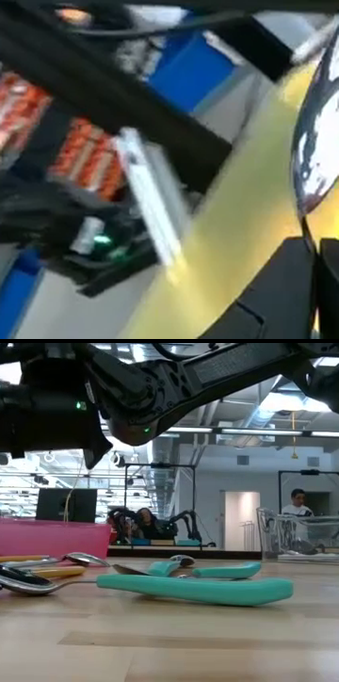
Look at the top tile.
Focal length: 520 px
depth from camera for the surface at (88, 226)
I need it in meters. Answer: 0.533
From the camera's point of view, which is nearer: the surface at (77, 261) or the surface at (146, 95)? Answer: surface at (146, 95)
How far off is the surface at (179, 234) from whoever took this picture, in meters? Answer: 0.319
Can you tell me which is farther away, the surface at (266, 256) or the surface at (318, 282)? Answer: surface at (266, 256)
Measure the straight-line distance from the surface at (179, 234) to the surface at (77, 261). I need it in meters. Answer: 0.225
Find the distance between the surface at (168, 226) and the camera. I need it in meters. Answer: 0.319
